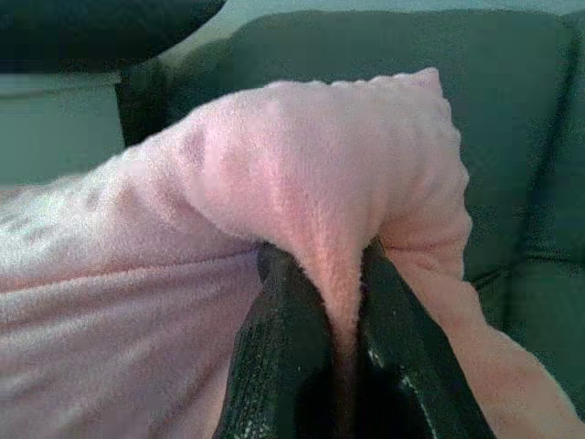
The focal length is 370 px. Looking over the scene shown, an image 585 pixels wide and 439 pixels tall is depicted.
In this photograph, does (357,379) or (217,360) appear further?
(217,360)

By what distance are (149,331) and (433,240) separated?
0.091 m

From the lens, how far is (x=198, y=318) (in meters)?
0.101

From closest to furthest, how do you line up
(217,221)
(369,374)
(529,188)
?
(369,374), (217,221), (529,188)

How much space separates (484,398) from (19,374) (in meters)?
0.115

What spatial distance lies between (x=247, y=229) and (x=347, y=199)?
1.00 inches

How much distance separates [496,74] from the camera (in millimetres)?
489

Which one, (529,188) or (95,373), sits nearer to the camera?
(95,373)

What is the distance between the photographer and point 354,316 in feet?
0.224

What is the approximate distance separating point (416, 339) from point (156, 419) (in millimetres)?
71

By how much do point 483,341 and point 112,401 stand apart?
0.327 ft

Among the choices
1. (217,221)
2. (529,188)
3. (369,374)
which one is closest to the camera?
(369,374)

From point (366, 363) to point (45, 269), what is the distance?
0.297 ft

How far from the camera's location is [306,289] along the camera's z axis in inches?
2.72

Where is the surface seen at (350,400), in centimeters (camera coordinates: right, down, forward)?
(1.1, 3.4, 6.8)

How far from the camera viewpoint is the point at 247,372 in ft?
0.199

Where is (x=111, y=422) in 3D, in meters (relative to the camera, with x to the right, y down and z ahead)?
(-0.045, 0.052, 0.092)

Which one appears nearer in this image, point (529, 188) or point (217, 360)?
point (217, 360)

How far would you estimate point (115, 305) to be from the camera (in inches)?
3.87

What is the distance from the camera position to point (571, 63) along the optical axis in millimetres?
496

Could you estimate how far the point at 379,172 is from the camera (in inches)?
3.41

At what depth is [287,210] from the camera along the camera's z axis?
7.4 cm

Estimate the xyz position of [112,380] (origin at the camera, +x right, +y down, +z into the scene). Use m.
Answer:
(-0.046, 0.042, 0.095)
